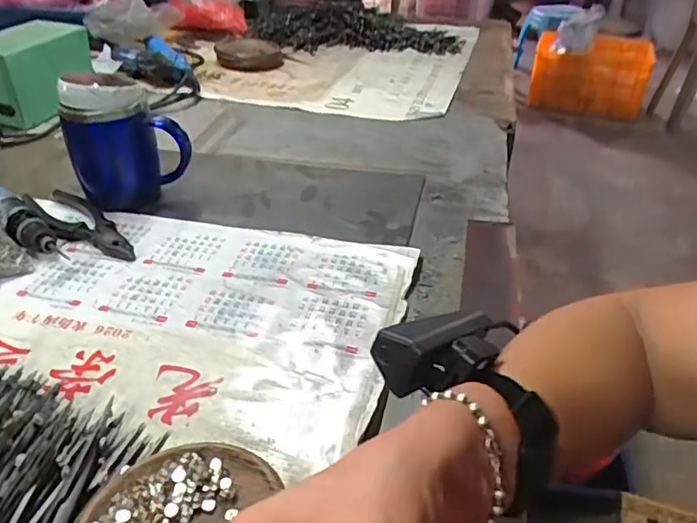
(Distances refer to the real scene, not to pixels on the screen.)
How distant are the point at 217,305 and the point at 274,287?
53 millimetres

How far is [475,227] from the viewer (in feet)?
1.938

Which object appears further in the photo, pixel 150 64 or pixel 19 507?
pixel 150 64

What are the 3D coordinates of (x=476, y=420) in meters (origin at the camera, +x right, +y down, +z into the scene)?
(0.057, 0.070, 0.255)

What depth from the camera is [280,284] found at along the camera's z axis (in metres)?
0.510

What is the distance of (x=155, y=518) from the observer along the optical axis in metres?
0.316

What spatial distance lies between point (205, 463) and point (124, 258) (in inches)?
10.20

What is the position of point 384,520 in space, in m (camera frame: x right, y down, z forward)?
(0.012, 0.087, 0.194)

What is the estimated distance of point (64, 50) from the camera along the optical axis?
0.815 metres

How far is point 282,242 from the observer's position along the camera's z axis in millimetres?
554

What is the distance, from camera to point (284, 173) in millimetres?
696

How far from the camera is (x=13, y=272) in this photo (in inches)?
20.17

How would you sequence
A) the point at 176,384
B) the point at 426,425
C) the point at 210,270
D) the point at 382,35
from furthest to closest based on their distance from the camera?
1. the point at 382,35
2. the point at 210,270
3. the point at 176,384
4. the point at 426,425

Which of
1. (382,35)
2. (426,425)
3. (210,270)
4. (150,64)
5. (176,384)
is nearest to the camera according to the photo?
(426,425)

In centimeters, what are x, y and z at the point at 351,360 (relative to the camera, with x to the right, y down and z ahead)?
(0.3, 7.4, 43.0)

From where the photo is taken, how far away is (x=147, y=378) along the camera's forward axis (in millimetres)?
421

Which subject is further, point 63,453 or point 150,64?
point 150,64

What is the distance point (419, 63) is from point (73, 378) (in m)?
0.843

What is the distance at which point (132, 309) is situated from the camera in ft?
1.589

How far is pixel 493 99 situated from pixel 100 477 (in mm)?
801

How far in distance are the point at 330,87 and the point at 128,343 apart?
0.591m

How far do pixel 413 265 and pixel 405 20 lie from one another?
76.9 centimetres
